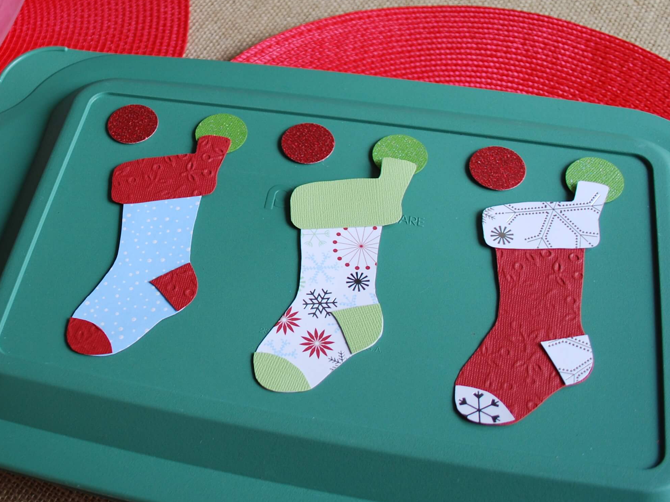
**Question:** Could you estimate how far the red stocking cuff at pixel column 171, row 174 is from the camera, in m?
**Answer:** 0.487 m.

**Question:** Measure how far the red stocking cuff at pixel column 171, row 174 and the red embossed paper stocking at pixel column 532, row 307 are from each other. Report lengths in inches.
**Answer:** 6.2 in.

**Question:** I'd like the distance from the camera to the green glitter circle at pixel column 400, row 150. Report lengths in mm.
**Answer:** 481 mm.

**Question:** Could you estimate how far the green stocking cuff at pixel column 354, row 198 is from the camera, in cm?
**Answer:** 47.3 cm.

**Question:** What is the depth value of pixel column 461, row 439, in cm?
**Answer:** 43.0 cm.

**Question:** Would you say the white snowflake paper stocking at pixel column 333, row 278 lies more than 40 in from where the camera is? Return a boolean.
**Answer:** False

